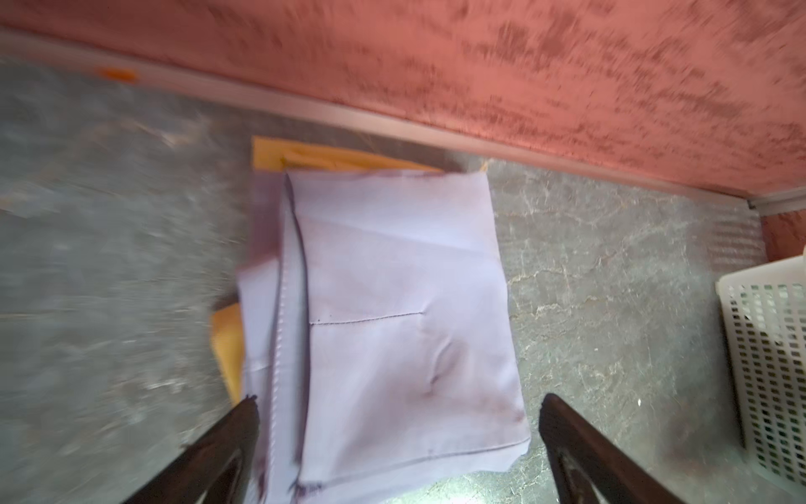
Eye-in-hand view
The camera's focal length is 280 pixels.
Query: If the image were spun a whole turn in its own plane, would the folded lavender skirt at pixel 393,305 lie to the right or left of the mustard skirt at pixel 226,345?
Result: Right
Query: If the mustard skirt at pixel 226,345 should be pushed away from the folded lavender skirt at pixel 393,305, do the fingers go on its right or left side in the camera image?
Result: Right
